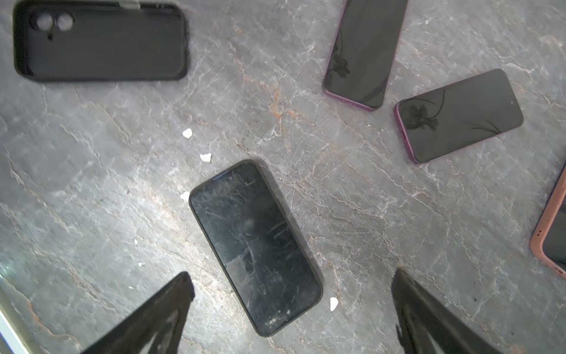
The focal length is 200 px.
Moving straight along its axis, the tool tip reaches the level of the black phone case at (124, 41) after 17.8 cm.
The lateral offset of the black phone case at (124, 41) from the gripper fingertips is 16.6 cm left.
